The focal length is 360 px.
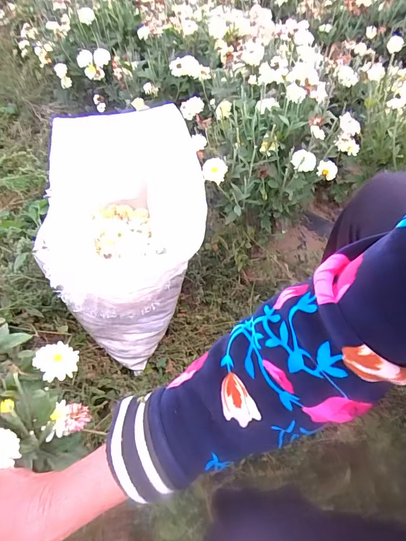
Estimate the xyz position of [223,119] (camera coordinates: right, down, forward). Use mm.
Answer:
(41, -306, 720)

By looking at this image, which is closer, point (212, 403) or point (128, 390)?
point (212, 403)

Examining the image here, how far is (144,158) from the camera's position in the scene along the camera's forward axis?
2.430 ft

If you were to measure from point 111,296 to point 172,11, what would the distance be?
0.865m

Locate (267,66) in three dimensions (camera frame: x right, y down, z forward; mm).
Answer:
(124, -390, 684)

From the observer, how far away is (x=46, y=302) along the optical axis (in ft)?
2.477

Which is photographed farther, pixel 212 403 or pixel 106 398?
pixel 106 398

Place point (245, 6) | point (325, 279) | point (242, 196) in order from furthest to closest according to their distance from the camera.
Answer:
point (245, 6)
point (242, 196)
point (325, 279)

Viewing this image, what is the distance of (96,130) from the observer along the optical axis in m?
0.643

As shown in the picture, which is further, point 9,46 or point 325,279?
point 9,46

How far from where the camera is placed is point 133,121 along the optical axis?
64.5 centimetres

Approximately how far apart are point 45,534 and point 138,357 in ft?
1.499

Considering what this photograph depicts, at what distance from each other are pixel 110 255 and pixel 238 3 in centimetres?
87.5

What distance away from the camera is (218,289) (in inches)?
32.90

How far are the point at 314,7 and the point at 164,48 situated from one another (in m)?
0.389

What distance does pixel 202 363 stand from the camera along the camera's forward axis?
0.893ft

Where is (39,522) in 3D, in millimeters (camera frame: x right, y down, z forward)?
(-118, 181, 257)

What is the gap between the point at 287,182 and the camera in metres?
0.610

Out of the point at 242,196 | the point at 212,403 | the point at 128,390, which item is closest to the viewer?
the point at 212,403

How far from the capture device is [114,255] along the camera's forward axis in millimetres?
686

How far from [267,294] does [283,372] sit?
0.576 meters

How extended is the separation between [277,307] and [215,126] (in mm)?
534

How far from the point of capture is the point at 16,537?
0.838 ft
